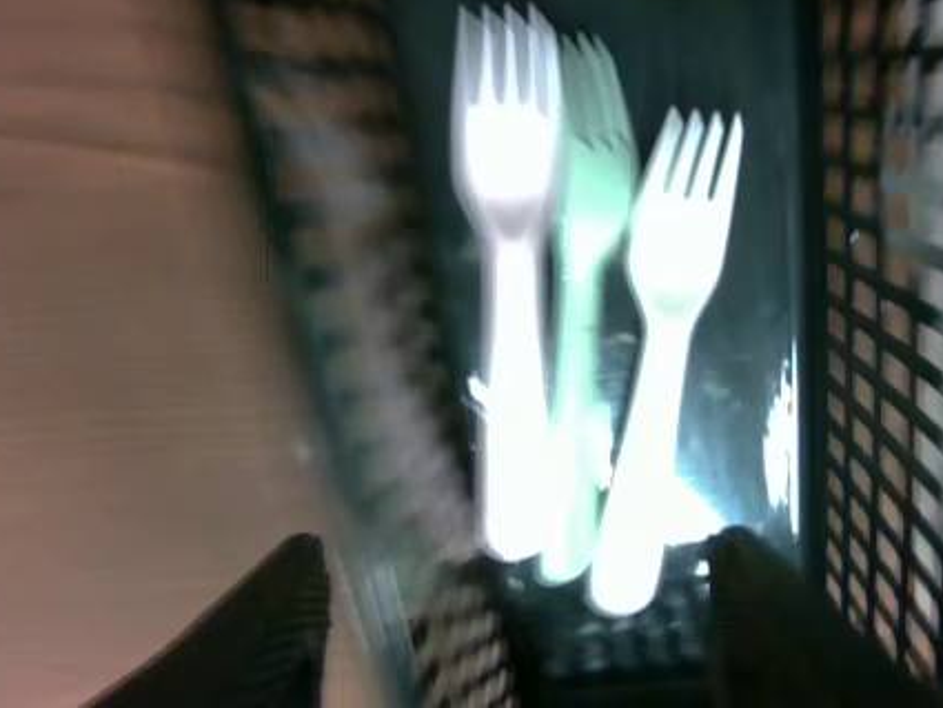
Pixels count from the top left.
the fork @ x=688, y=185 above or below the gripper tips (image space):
above
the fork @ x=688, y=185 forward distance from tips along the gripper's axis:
11.1 cm
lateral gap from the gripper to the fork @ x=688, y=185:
3.8 cm to the right
